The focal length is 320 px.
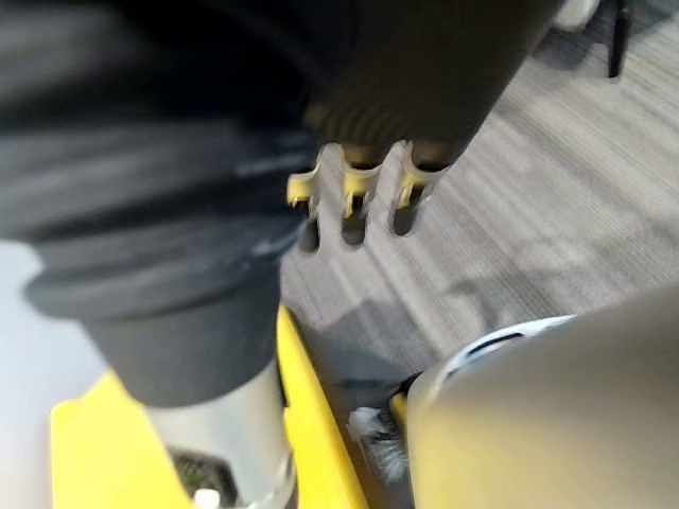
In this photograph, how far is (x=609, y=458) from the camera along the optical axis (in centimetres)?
6.2

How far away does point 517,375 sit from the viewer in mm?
90

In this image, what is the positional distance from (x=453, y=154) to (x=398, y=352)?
0.52 metres

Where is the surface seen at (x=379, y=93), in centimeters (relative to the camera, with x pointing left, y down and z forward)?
(-1.0, -3.4, 6.3)

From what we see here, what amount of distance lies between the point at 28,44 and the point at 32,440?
50.3 cm

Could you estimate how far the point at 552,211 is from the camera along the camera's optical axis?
20.03 inches

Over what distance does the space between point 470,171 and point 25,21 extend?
2.116 ft

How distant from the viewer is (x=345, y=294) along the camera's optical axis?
2.130 feet

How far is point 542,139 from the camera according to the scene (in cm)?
54.1

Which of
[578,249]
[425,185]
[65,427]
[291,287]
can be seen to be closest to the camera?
[425,185]

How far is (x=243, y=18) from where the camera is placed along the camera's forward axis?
40 mm

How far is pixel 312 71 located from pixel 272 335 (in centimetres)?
4.8

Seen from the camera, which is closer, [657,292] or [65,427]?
[657,292]

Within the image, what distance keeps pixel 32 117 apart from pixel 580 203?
626 millimetres

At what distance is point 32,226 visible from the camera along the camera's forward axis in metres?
0.04

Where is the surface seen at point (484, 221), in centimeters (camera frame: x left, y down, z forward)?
(-26.6, -8.1, 55.5)

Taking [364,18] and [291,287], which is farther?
[291,287]

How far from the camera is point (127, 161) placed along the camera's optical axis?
0.04 metres

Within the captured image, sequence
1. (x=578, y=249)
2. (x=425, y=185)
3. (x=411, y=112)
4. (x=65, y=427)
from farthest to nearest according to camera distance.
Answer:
(x=578, y=249) > (x=65, y=427) > (x=425, y=185) > (x=411, y=112)

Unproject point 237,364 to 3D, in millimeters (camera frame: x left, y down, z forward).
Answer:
(17, 17, 58)

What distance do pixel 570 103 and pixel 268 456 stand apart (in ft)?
2.29

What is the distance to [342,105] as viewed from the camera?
6.5 cm

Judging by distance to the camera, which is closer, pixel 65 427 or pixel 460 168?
pixel 65 427
